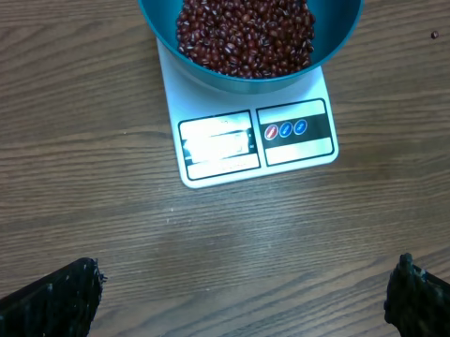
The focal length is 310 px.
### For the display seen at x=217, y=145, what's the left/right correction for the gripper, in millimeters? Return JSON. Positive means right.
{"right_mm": -29}

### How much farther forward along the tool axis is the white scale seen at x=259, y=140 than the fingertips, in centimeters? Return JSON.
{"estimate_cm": 20.0}

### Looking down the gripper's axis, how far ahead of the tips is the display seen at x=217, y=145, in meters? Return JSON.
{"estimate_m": 0.193}

